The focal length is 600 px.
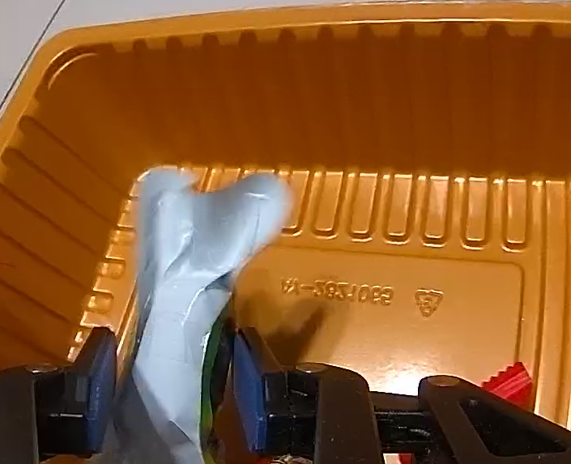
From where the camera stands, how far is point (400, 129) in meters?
0.22

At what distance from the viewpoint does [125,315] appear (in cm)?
23.8

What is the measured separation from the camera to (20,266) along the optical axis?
21.7 cm

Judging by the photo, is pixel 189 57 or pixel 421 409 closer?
pixel 421 409

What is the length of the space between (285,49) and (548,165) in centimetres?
10.8

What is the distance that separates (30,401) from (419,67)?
6.56 inches

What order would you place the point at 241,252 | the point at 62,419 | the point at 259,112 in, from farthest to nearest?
the point at 259,112, the point at 241,252, the point at 62,419

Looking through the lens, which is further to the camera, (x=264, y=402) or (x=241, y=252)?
(x=241, y=252)

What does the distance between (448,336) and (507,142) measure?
0.240ft

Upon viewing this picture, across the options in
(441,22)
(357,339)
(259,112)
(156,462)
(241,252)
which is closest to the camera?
(156,462)

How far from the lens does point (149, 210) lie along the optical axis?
14.7 cm

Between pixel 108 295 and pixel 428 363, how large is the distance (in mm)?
131

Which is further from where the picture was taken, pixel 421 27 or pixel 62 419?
pixel 421 27

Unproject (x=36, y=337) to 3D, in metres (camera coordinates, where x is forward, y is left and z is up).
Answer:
(0.221, 0.096, -0.043)

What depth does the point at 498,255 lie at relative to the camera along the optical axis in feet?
0.69

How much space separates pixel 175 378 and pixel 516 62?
0.15 meters

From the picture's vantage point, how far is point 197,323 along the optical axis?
132mm

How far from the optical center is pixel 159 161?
0.886 ft

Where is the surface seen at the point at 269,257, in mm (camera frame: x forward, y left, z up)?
(235, 6, -10)

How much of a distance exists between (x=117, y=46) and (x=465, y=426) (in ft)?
0.66

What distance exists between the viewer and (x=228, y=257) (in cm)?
14.3

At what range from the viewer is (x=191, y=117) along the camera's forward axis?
0.25m

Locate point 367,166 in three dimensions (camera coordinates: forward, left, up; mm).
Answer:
(240, -33, 26)
